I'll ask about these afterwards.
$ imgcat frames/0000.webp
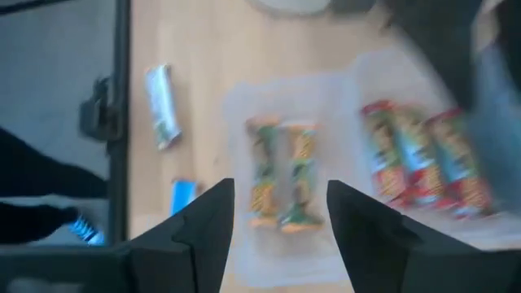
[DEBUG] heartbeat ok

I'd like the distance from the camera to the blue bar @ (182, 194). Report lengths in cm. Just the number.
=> 32.6
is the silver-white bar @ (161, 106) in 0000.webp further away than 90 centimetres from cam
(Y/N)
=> N
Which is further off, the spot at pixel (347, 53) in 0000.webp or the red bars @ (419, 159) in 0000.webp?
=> spot at pixel (347, 53) in 0000.webp
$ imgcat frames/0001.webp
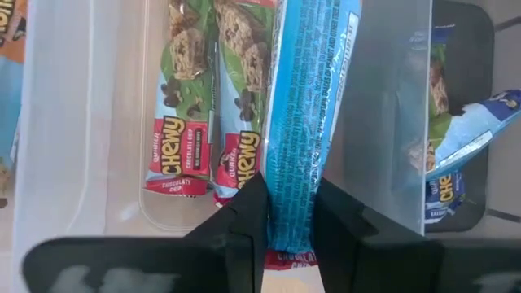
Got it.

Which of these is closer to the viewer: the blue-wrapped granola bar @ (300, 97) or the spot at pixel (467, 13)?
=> blue-wrapped granola bar @ (300, 97)
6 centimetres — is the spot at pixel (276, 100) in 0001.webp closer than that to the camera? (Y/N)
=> N
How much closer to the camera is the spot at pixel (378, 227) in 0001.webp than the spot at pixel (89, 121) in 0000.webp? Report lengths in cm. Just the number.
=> 26.0
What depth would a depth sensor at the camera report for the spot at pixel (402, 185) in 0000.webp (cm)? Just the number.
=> 29.2
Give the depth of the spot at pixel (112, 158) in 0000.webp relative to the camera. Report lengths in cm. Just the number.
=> 36.4
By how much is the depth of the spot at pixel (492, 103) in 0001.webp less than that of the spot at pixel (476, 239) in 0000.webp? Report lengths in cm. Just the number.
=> 12.1
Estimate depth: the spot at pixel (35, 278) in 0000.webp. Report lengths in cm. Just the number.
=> 3.5
